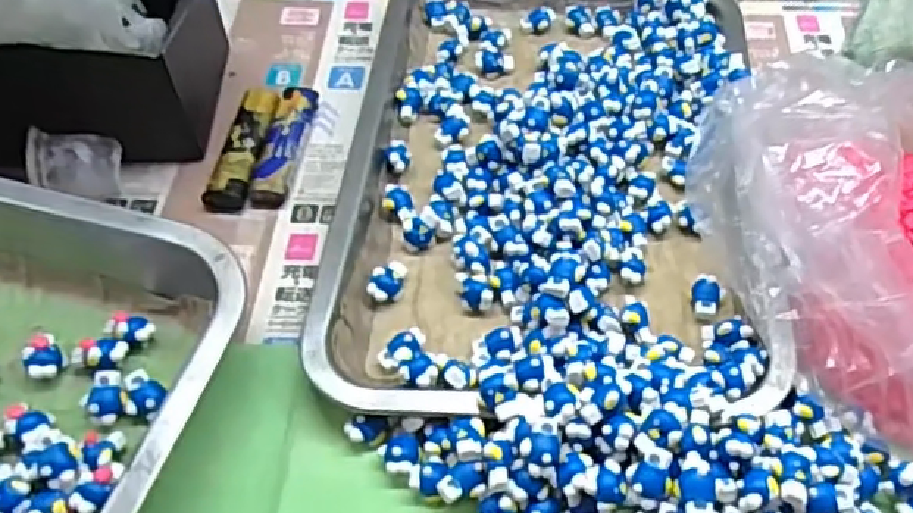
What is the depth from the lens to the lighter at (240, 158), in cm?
43.8
